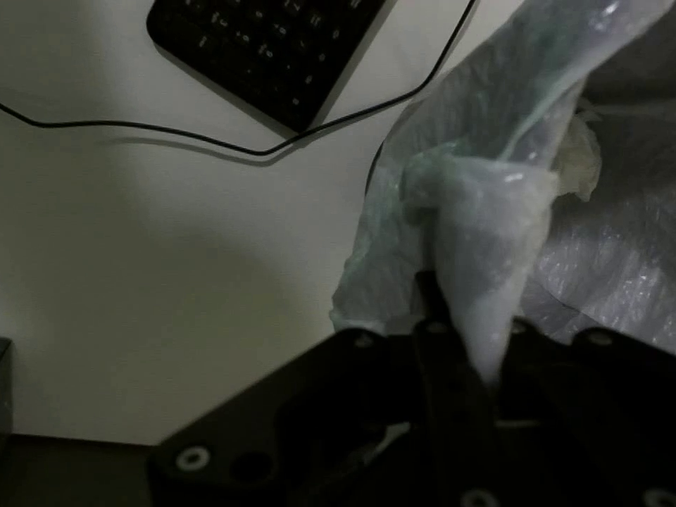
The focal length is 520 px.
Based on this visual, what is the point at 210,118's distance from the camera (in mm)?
422

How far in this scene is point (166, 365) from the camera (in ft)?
1.701

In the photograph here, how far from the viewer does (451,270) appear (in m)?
0.127

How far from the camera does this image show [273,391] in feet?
0.334

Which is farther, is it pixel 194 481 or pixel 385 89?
pixel 385 89

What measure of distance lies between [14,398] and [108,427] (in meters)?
0.093

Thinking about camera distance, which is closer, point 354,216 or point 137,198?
point 137,198

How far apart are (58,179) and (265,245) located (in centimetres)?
17.7

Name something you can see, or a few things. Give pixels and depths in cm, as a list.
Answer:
- folded bag (489, 239): 11.9 cm

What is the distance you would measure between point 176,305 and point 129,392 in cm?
11.5

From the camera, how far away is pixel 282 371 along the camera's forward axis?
0.359ft

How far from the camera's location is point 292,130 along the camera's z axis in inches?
17.10

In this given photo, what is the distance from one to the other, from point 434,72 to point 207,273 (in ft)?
0.882

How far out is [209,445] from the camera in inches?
3.46

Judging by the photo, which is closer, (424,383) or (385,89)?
(424,383)

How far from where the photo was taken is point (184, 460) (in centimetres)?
8.4

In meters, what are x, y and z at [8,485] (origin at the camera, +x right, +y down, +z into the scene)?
(-0.308, 0.217, 0.487)

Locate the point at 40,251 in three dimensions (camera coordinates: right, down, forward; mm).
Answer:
(-257, -1, 450)
